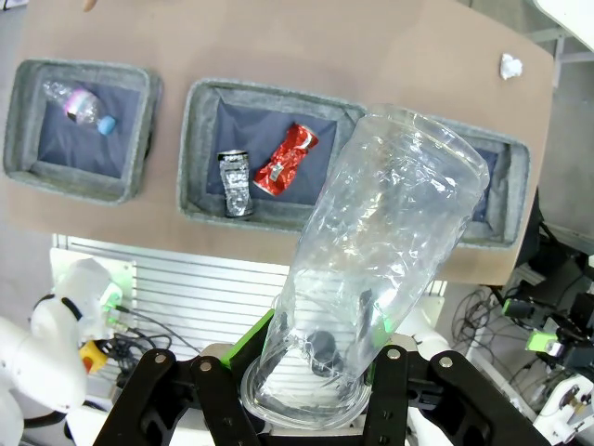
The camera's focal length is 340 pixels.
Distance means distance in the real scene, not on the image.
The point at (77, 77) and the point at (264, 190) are 416 mm apart.
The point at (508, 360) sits 2026 mm from the camera.
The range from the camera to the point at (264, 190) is 583 mm.
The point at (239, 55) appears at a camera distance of 519 mm.
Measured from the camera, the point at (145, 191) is 564 mm away.
